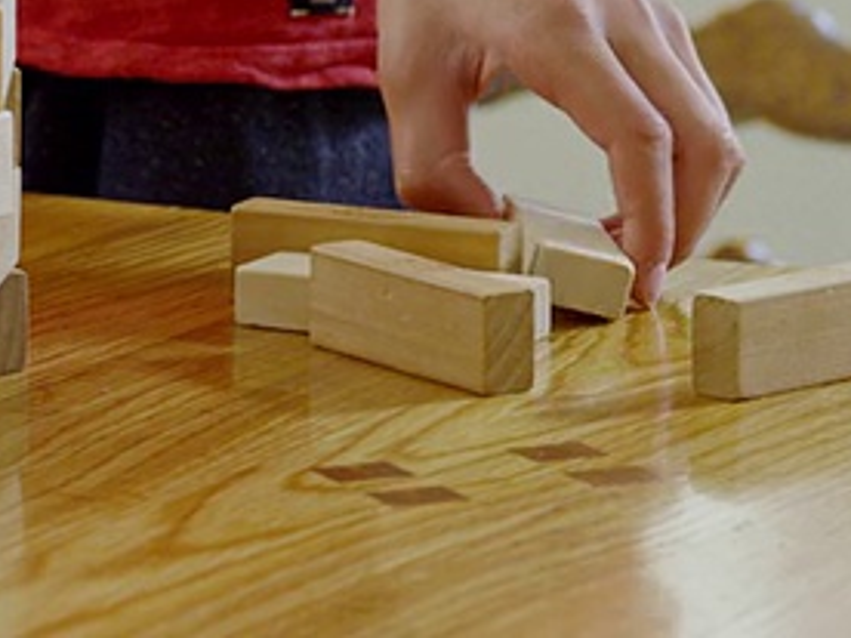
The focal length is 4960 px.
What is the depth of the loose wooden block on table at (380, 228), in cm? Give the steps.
Edges: (230, 232), (520, 237)
Physical span ≈ 8.0 cm
Apparent span = √((520 - 230)² + (237 - 232)²) = 290 px
Distance from the camera = focal length × physical span / apparent span = 4960 × 8.0 / 290 = 136.8 cm
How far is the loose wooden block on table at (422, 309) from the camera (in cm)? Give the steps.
Edges: (309, 291), (538, 347)
Physical span ≈ 6.1 cm
Apparent span = √((538 - 309)² + (347 - 291)²) = 236 px
Distance from the camera = focal length × physical span / apparent span = 4960 × 6.1 / 236 = 128.2 cm
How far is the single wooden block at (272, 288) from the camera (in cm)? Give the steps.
Edges: (278, 252), (278, 331)
Physical span ≈ 2.1 cm
Apparent span = 331 - 252 = 79 px
Distance from the camera = focal length × physical span / apparent span = 4960 × 2.1 / 79 = 131.8 cm
